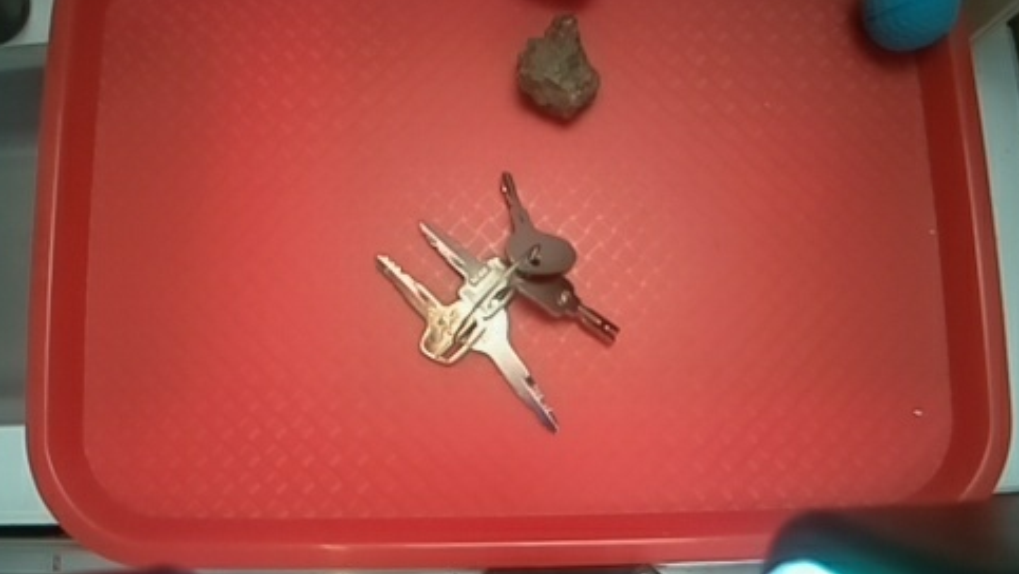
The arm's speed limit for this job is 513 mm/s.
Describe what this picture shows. A bunch of metal keys and a rough brown rock lie on a red tray, with a blue rounded object at the upper right edge.
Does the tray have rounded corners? Yes, the tray's corners are rounded.
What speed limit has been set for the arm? The arm's speed limit is 513 mm/s.
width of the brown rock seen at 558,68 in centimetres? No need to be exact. ~3 centimeters
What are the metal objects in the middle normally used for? Opening locks.
